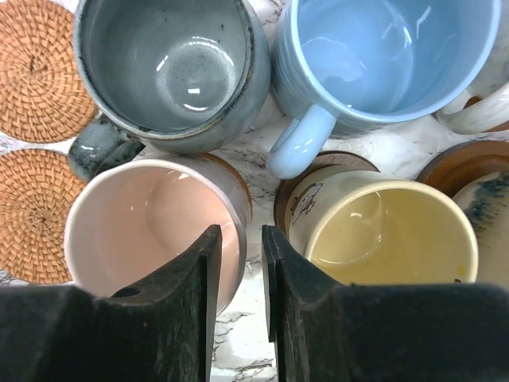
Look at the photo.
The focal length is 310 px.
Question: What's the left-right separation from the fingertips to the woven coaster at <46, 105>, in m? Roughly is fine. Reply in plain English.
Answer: The side-to-side move that centers the gripper on the woven coaster at <46, 105> is 0.14 meters left.

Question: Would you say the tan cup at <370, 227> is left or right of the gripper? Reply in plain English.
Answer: Compared with the jaws, the tan cup at <370, 227> is off to the right.

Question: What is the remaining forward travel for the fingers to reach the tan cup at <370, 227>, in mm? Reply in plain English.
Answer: Along where the gripper points, the separation between its tips and the tan cup at <370, 227> is 45 millimeters.

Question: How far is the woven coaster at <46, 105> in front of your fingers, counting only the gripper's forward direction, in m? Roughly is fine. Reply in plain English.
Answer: Along the tool axis, the woven coaster at <46, 105> sits beyond the tool tip by 0.11 meters.

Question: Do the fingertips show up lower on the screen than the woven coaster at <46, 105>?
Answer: Yes.

